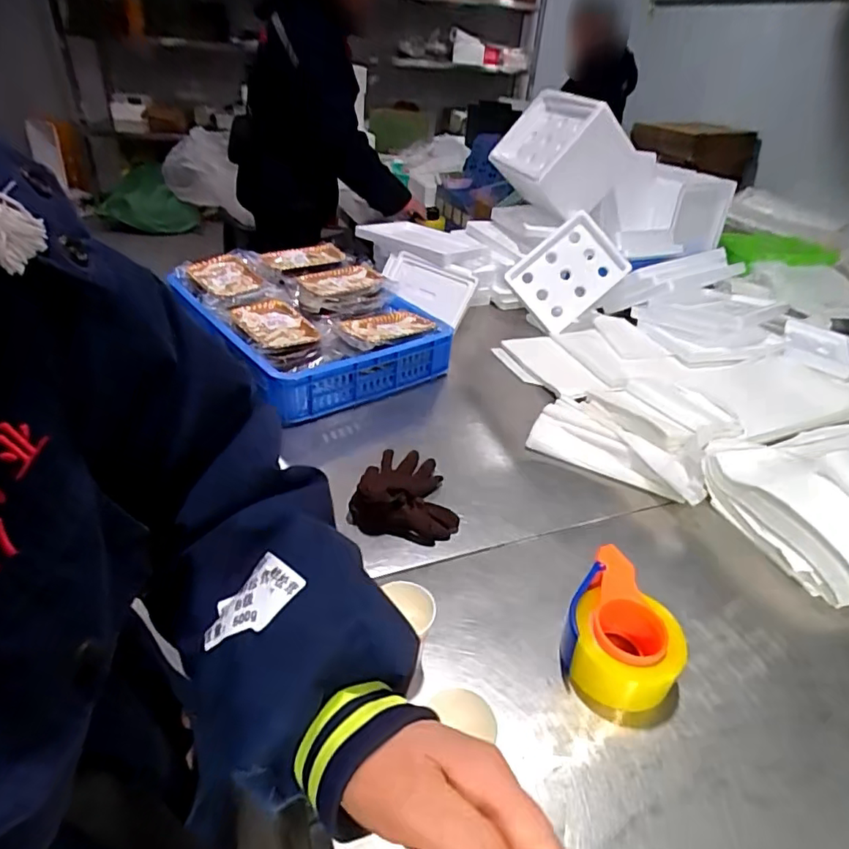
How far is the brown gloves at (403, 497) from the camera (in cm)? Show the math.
Opposite edges: (347, 517), (459, 517)
Physical size ~ 16.8 cm
Apparent size = 459 - 347 = 112 px
Focal length ~ 560 px
Depth = focal length * physical size / apparent size = 560 * 16.8 / 112 = 84.0 cm
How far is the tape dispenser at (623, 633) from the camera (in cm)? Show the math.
Opposite edges: (632, 564), (567, 684)
Physical size ~ 16.1 cm
Apparent size = sqrt((632 - 567)**2 + (684 - 564)**2) = 136 px
Depth = focal length * physical size / apparent size = 560 * 16.1 / 136 = 66.3 cm
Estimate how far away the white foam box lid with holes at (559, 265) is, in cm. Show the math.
Opposite edges: (525, 309), (609, 239)
Physical size ~ 28.9 cm
Apparent size = sqrt((609 - 525)**2 + (309 - 239)**2) = 109 px
Depth = focal length * physical size / apparent size = 560 * 28.9 / 109 = 148.5 cm
